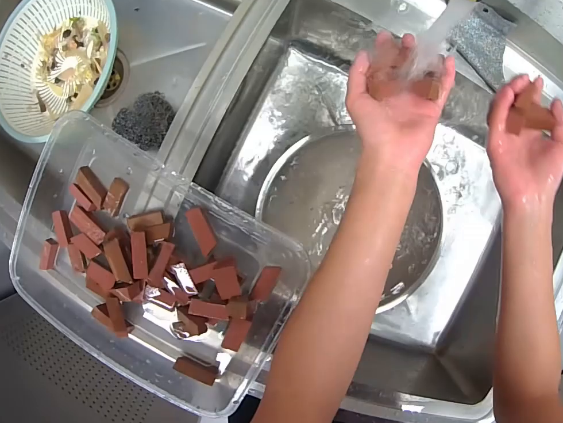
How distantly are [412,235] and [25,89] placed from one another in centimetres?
76.4

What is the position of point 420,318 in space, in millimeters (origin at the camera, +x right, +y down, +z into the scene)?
(249, 208, 603)

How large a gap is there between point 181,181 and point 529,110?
0.359m

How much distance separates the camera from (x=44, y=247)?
0.361m

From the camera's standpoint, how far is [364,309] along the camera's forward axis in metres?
0.274

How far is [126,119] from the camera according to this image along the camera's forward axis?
0.540 m

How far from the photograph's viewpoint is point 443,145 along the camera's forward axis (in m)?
0.560

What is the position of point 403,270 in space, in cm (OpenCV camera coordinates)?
(18.1, 9.3, 50.7)

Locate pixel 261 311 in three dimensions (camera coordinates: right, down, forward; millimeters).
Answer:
(-24, 109, 375)

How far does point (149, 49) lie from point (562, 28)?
64.7cm

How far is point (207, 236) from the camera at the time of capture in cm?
36.4

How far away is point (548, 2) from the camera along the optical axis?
253 mm

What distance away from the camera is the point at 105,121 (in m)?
0.556

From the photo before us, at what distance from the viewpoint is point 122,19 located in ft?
1.833

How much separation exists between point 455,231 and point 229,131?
43.9cm

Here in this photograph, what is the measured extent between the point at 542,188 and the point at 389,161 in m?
0.144

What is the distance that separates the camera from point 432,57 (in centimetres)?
24.5
